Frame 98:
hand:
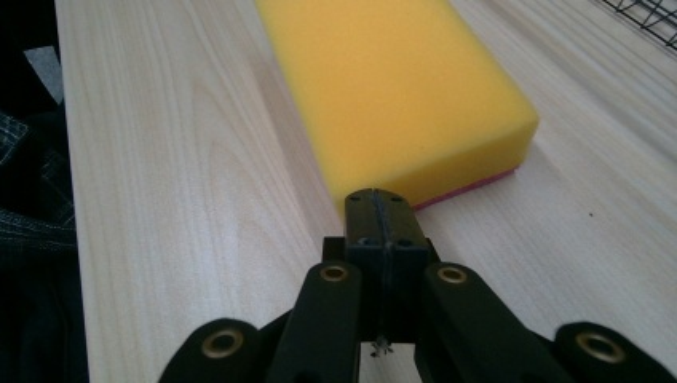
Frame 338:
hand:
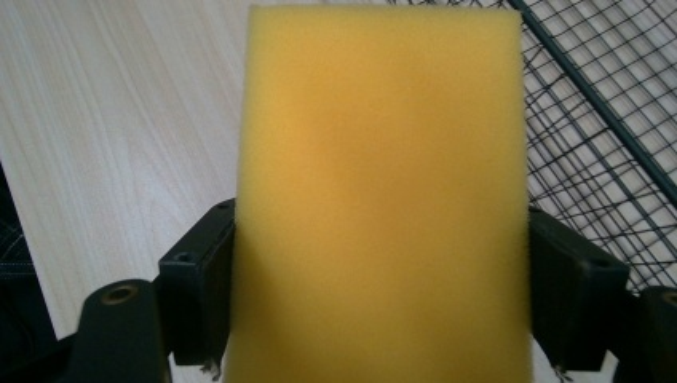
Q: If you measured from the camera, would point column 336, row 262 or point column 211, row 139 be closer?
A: Point column 336, row 262.
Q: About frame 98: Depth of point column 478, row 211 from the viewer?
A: About 126 millimeters.
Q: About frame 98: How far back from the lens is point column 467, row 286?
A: Approximately 66 millimeters.
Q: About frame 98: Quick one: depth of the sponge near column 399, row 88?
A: 122 millimeters from the camera.
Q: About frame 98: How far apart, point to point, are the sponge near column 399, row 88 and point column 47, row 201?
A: Estimated: 237 millimeters.
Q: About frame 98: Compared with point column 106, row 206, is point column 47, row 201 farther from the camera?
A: Yes.
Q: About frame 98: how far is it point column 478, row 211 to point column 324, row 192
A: Approximately 58 millimeters.
